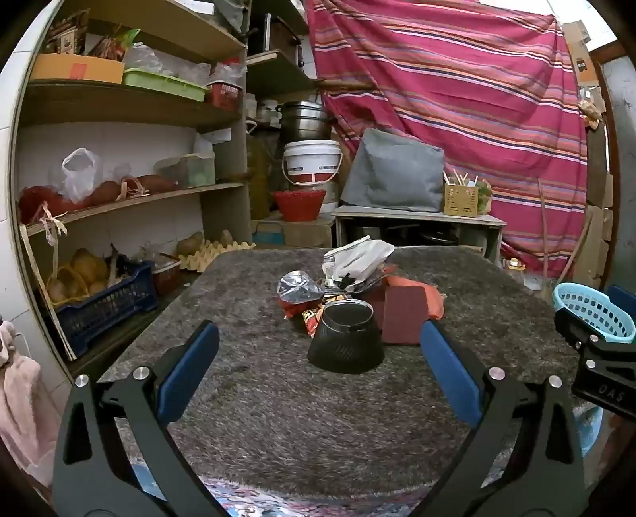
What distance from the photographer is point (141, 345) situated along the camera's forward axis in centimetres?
27.8

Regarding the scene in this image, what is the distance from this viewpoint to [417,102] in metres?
1.080

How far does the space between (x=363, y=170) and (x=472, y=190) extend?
0.514 m

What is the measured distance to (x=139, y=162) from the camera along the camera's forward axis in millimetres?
659

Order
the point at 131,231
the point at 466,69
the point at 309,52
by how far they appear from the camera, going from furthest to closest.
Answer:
the point at 309,52, the point at 466,69, the point at 131,231

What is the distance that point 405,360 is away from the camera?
263 millimetres

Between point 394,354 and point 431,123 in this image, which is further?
point 431,123

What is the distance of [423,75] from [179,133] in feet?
4.199

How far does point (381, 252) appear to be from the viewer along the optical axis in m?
0.320

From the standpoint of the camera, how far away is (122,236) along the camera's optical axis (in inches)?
25.33

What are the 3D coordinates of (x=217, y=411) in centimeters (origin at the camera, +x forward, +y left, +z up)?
(19.8, 10.3, -16.1)

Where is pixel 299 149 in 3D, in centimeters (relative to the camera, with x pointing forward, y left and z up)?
(113.2, 9.0, 51.2)

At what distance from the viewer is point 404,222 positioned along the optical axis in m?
1.093

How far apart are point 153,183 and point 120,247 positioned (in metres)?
0.267

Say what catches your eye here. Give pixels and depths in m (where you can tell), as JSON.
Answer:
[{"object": "black mesh cup", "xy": [344, 338]}, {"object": "maroon block", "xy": [403, 314], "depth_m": 0.307}, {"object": "silver crumpled foil bag", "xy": [297, 288], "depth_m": 0.313}, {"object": "blue crate", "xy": [107, 306]}, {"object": "light blue plastic basket", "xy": [596, 311]}, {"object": "white bucket", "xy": [311, 161], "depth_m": 1.142}]

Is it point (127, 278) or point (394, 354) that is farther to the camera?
point (127, 278)

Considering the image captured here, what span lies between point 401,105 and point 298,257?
1.095 m

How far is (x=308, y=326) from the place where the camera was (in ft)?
1.016
